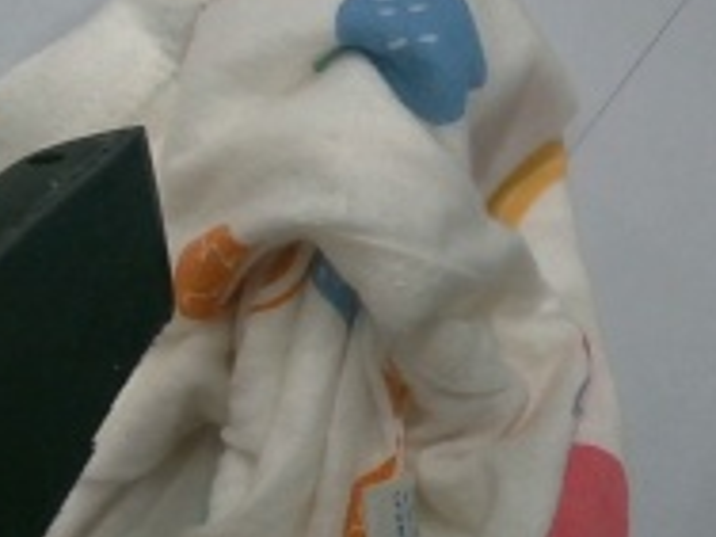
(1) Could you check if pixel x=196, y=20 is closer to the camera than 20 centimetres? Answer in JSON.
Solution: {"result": true}
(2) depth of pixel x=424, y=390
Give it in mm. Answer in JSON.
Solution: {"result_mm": 123}
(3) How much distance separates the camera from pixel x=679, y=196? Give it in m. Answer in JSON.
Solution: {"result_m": 0.184}
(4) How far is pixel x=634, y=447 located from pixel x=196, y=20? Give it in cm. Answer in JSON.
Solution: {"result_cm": 11.6}
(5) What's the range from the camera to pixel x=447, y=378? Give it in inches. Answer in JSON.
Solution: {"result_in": 4.8}
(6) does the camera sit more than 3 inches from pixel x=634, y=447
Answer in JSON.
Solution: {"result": true}
